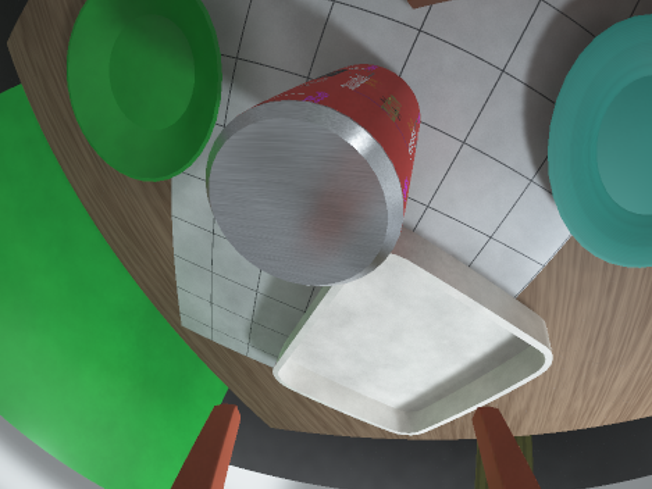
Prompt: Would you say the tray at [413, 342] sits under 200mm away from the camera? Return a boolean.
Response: false

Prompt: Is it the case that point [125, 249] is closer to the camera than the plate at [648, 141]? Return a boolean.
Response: false

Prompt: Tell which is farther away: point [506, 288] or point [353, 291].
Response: point [353, 291]

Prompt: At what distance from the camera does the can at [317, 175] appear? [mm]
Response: 90mm

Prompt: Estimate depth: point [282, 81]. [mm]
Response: 194mm

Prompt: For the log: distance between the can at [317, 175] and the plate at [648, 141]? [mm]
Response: 211mm

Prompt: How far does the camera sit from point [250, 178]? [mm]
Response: 96mm

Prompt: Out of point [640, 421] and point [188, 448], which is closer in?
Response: point [188, 448]

